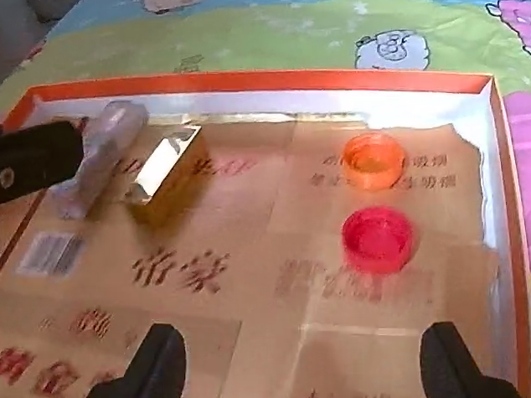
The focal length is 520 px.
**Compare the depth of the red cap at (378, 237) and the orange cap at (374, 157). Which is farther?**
orange cap

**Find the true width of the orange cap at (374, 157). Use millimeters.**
32

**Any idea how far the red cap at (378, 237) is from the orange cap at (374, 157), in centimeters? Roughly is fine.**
5

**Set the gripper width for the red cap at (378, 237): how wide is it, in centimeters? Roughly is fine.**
3

